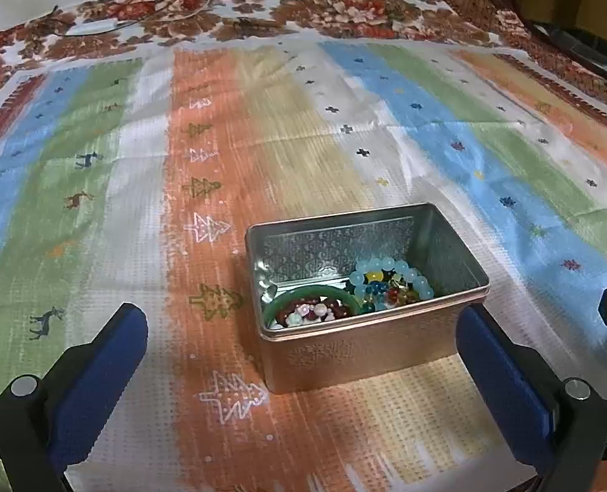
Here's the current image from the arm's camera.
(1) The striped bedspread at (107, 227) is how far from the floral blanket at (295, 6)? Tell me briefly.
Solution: Close to 85.9 cm.
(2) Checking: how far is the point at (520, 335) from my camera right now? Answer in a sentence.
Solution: I'd say 25.7 cm.
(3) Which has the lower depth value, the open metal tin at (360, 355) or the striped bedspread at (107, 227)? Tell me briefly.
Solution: Looks like the open metal tin.
